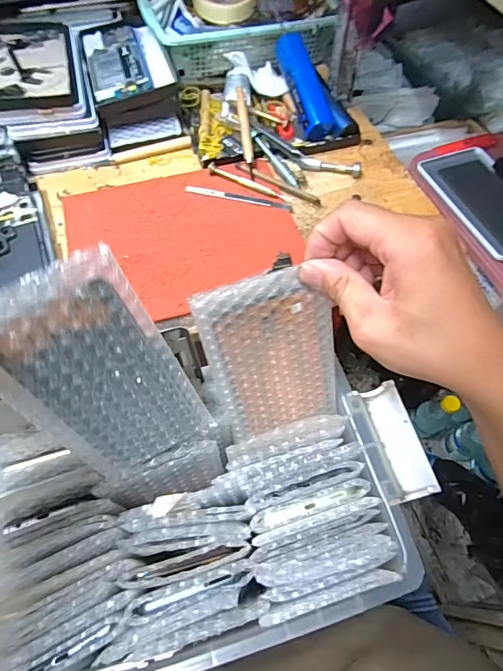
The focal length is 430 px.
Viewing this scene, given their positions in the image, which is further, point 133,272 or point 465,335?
point 133,272

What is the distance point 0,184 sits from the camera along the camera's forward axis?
1.625 feet

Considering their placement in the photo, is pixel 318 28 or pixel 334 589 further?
pixel 318 28

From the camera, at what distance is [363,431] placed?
352mm

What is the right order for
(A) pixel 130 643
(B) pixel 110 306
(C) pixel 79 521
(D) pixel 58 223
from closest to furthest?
1. (B) pixel 110 306
2. (A) pixel 130 643
3. (C) pixel 79 521
4. (D) pixel 58 223

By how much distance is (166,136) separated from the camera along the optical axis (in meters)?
0.545

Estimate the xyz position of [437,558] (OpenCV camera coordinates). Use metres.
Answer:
(0.363, 0.436, 0.843)

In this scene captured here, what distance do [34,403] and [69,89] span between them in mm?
397

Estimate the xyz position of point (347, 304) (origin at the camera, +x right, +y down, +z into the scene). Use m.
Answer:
(0.057, -0.018, 0.255)

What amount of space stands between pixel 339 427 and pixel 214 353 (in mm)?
114

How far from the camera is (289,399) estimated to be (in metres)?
0.337

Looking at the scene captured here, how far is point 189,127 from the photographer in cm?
55.1

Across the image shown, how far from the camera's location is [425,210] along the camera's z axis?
518 mm

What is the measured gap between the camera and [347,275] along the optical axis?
0.849ft

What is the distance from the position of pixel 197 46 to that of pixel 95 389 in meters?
0.515

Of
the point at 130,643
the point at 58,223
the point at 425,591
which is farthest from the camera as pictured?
the point at 58,223

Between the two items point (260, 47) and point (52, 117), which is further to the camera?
point (260, 47)

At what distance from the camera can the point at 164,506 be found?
29.5cm

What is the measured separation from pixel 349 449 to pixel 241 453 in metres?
0.082

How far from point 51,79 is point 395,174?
0.421 meters

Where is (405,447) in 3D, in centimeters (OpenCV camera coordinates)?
(12.3, 9.0, 34.3)

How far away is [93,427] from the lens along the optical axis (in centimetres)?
27.0

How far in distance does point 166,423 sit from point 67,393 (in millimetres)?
76
